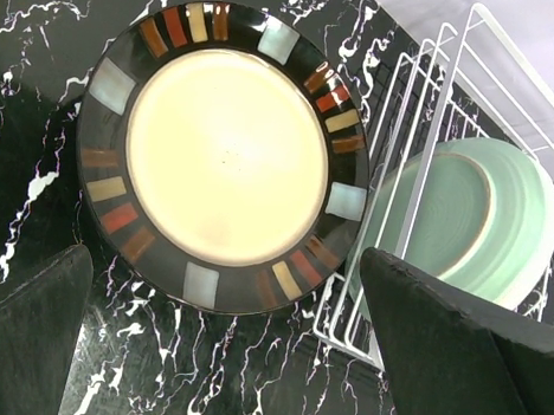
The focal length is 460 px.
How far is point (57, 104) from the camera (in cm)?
36.2
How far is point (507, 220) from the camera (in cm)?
35.9
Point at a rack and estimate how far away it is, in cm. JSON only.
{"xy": [474, 66], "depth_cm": 61.4}
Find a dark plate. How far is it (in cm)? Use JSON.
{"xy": [263, 286], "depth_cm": 32.1}
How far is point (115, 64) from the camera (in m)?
0.293
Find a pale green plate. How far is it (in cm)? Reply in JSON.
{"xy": [487, 226], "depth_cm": 36.8}
